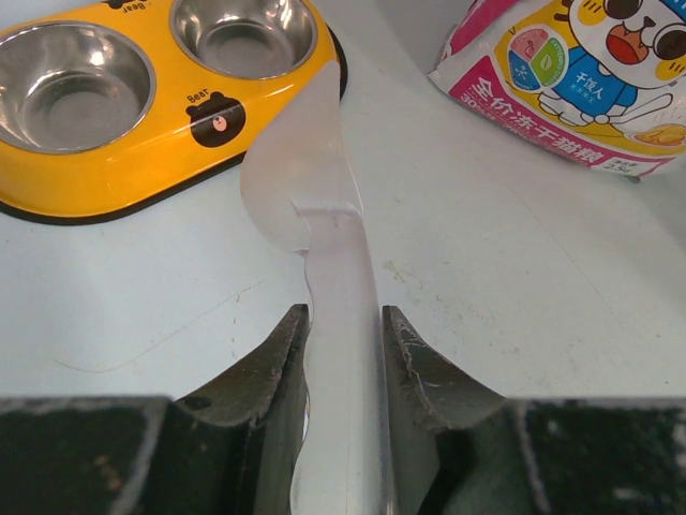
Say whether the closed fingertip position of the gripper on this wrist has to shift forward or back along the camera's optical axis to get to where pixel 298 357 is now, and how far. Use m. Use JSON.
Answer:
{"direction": "back", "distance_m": 0.046}

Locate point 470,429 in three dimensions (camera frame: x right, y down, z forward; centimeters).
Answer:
(1.2, 1.6, 4.3)

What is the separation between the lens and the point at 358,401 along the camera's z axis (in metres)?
0.114

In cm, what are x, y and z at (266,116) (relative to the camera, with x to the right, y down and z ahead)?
(-7.2, -13.2, 43.5)

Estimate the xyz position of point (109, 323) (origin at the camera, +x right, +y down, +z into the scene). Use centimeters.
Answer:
(-18.2, 5.2, 36.4)

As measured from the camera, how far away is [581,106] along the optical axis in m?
0.406

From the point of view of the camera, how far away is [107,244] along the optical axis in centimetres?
38.8

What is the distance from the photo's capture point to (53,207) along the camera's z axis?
15.04 inches

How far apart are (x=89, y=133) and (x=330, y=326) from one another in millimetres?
384

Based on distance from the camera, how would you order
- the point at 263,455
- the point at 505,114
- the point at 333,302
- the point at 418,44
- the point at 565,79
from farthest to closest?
the point at 418,44, the point at 505,114, the point at 565,79, the point at 333,302, the point at 263,455

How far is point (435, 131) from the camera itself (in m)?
0.501

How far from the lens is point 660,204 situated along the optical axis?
0.519 meters

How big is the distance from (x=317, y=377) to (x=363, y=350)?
0.58 inches

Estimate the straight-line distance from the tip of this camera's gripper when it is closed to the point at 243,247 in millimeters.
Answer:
275

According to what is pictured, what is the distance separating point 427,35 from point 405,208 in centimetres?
24.9

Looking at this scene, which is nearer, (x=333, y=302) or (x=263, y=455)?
(x=263, y=455)

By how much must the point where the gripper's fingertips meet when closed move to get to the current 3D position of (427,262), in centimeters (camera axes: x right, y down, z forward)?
(7.8, -1.3, 28.5)

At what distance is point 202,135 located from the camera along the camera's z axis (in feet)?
1.339

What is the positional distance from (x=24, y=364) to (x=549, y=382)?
0.427 metres

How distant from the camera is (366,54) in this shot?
52.8 centimetres

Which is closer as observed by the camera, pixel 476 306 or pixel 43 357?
pixel 43 357

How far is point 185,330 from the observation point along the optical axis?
14.62 inches

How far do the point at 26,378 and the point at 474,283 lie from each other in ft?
1.225

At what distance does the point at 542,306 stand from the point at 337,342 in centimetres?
37.0

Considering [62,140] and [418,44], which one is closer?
[62,140]

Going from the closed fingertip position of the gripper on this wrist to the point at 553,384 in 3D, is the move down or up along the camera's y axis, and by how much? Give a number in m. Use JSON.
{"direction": "down", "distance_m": 0.097}

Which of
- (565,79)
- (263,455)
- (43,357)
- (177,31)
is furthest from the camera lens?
(177,31)
